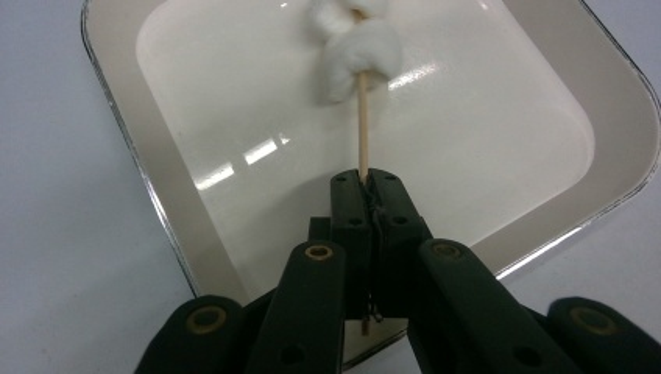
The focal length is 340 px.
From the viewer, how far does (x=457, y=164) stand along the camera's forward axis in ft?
0.388

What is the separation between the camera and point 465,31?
0.424 feet

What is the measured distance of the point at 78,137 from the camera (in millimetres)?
123

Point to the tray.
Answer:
(195, 234)

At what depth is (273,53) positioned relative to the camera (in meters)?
0.128

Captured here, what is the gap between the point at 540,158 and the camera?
11.8cm

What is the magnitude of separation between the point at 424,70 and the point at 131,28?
11.0cm

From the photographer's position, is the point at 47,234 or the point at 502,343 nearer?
the point at 502,343

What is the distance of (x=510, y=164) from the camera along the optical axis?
0.387ft

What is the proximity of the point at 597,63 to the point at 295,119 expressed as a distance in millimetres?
105

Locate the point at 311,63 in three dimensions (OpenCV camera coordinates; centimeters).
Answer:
(-0.7, -4.7, 12.7)

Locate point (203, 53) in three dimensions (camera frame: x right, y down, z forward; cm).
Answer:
(-4.8, -5.1, 12.8)

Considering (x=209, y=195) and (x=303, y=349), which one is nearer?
(x=303, y=349)

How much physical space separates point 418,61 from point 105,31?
0.366 ft

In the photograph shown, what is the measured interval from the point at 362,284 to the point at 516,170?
0.247ft

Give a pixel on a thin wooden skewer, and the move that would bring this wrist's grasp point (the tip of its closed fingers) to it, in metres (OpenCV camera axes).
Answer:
(362, 133), offset (0.001, -0.025, -0.001)

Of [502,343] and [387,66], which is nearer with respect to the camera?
[502,343]

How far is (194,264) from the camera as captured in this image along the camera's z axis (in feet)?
0.342

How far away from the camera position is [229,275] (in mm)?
108
